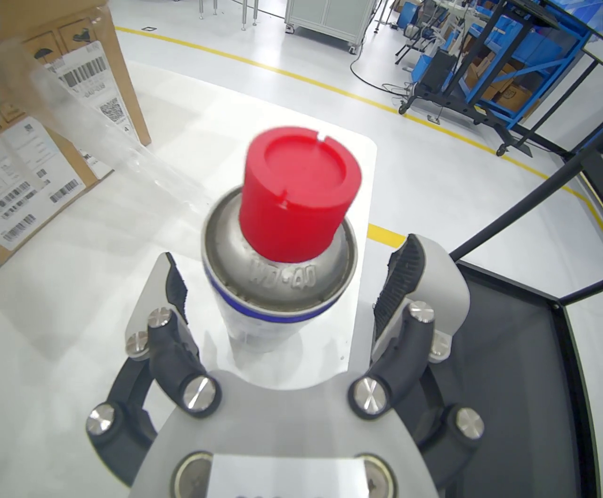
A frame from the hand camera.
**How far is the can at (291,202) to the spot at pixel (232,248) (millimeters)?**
34 mm

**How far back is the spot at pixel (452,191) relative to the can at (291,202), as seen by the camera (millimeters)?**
1371 mm

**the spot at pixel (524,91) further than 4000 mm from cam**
nope

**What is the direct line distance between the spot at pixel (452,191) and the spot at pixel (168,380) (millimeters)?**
1779 mm

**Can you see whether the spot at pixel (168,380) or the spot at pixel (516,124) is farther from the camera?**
the spot at pixel (516,124)

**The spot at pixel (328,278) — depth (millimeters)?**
82 mm

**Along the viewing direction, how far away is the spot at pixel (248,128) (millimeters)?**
366 mm

